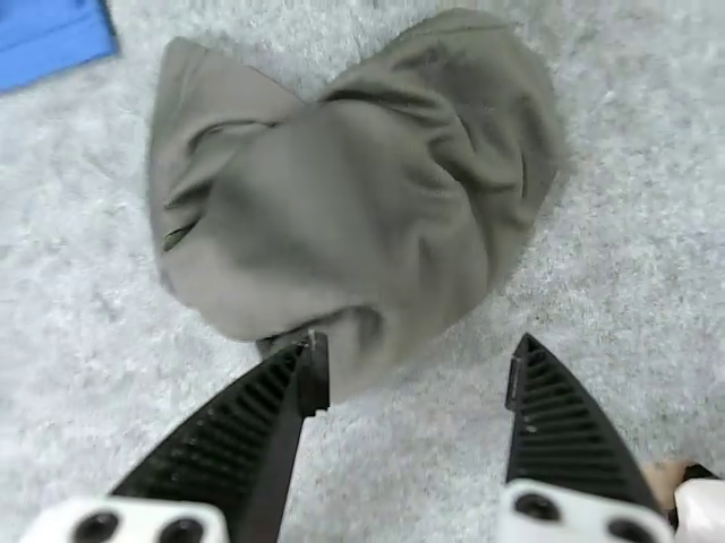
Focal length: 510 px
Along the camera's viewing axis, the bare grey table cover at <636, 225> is 26.3 centimetres out.
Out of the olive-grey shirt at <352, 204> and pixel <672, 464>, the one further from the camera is pixel <672, 464>.
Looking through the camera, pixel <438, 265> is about 25.2 centimetres away.
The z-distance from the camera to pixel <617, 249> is 26.5 centimetres.
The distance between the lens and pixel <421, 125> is 24.6 centimetres.
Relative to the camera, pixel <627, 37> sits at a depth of 24.7 centimetres.
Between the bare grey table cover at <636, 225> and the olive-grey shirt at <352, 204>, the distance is 14.6 centimetres.
